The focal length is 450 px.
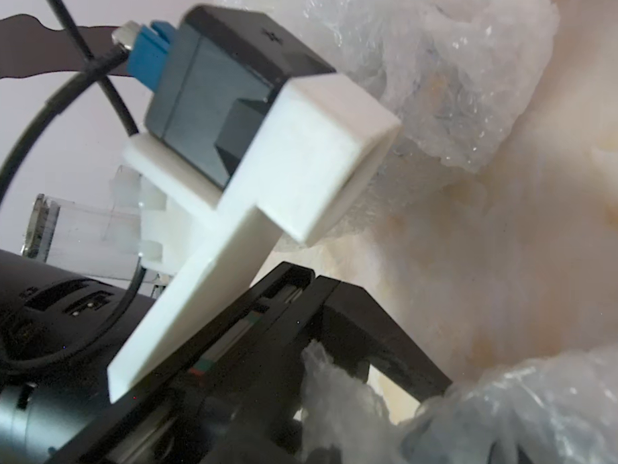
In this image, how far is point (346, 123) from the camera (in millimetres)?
92

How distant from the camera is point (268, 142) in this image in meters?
0.099

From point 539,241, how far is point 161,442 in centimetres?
13.0

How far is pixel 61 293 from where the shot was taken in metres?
0.178

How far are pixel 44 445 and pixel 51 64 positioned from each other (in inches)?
19.72

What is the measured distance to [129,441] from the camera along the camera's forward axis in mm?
114

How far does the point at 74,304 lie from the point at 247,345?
0.229 feet

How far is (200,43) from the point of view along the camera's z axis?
10.2cm

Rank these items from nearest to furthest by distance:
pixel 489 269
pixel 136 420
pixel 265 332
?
1. pixel 136 420
2. pixel 265 332
3. pixel 489 269

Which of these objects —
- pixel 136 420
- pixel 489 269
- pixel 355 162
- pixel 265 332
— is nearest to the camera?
pixel 355 162

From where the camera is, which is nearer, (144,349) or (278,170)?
(278,170)

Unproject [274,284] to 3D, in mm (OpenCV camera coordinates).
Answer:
(-10, 17, 167)

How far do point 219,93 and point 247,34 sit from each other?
0.044 feet

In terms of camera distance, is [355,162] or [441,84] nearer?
[355,162]

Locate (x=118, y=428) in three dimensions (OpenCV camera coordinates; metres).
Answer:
(-0.040, 0.040, 0.114)

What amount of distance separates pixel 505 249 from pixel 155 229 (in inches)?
4.79

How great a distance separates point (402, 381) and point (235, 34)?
0.109 metres

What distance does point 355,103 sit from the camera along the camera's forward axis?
101mm

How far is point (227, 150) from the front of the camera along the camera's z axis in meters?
0.106

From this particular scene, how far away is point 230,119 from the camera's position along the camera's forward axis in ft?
0.338

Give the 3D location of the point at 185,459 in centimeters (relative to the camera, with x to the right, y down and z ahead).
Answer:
(-2.8, 5.2, 12.4)

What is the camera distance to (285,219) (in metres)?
0.102

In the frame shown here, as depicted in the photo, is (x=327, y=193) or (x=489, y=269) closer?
(x=327, y=193)
